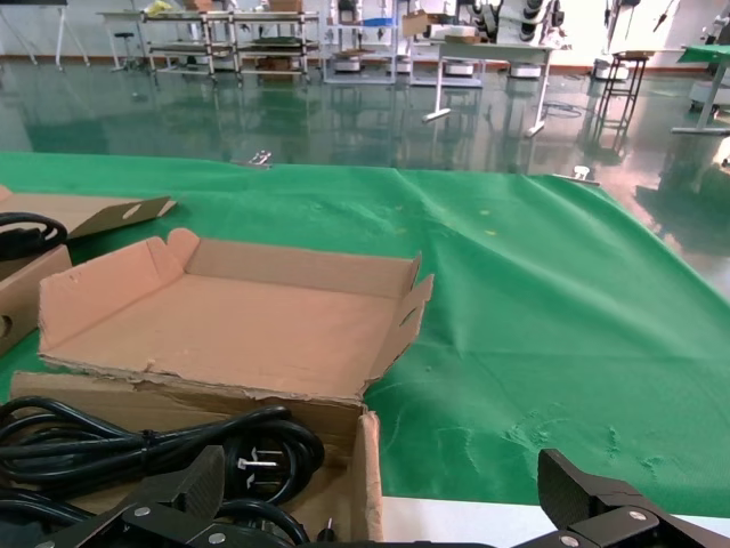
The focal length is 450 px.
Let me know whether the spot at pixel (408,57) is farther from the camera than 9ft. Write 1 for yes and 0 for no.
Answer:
1
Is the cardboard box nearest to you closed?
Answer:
No, its lid is open.
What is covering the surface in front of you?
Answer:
A green cloth or sheet
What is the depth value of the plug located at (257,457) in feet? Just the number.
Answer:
0.8
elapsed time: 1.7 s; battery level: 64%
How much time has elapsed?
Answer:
1.7 s
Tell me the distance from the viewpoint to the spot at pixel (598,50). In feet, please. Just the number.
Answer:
14.3
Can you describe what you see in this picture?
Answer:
An open cardboard box holding coiled black power cables sits on a green-covered surface, with dark gripper fingers at the bottom edge and a workshop with tables and shelves in the background.
